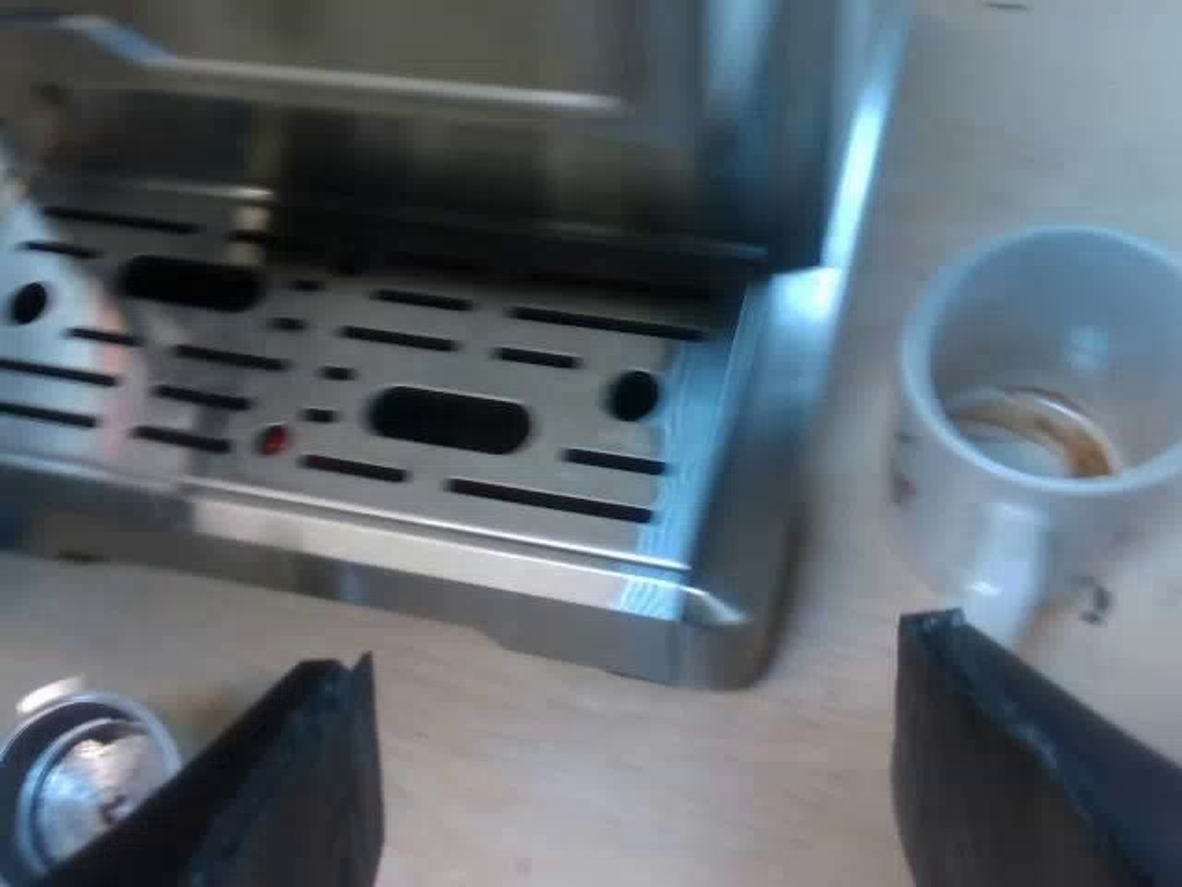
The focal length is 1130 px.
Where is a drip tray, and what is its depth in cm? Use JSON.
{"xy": [543, 461], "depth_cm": 34.4}
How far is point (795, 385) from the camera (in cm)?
34.8
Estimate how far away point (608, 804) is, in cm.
35.3
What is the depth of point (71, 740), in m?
0.330
